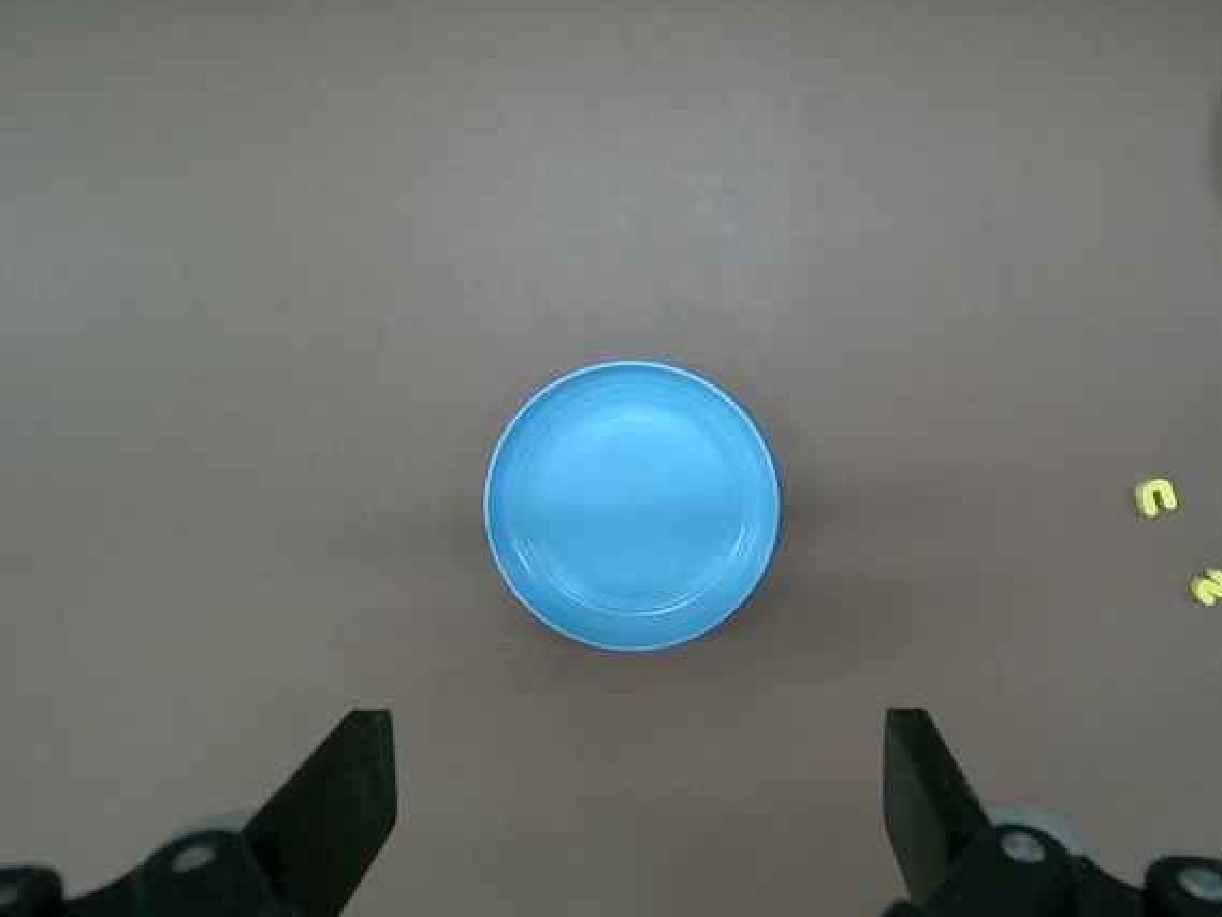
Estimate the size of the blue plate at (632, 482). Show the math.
Actual span ~ 19.8 cm
Opposite edges: (486, 505), (778, 505)
Span in pixels = 778 - 486 = 292 px
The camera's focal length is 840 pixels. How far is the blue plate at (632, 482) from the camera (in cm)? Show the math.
Distance from the camera = focal length * actual span / span in pixels = 840 * 19.8 / 292 = 57.0 cm
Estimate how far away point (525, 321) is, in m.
0.571
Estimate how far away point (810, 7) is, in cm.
55.5
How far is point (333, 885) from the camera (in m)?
0.126
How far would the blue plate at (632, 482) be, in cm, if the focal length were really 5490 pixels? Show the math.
Distance from the camera = focal length * actual span / span in pixels = 5490 * 19.8 / 292 = 372.3 cm
